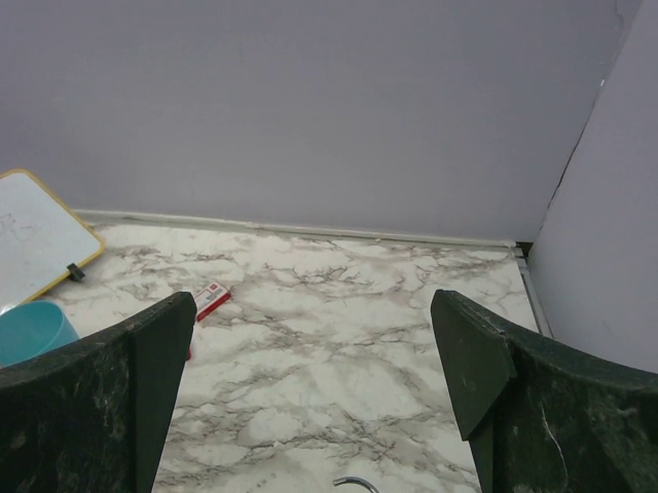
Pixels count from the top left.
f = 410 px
**Distance of point (628, 67) from the lens (centimeters)?**
Approximately 53.2 centimetres.

**Range to point (387, 241) (centimeters)?**
It's about 78.3 centimetres away.

**How far from point (118, 363) is point (387, 241) (centimeters)?**
About 70.8 centimetres apart.

**Identify the one closer to the camera: point (118, 363) or point (354, 155).**
Looks like point (118, 363).

**How far into the scene is point (583, 148), counting from the camera (centimeters)?**
Depth: 63.1 centimetres.

**how far away is point (83, 290) from the camera in this shot
Give it in centimeters.**
Maybe 68.7 centimetres.

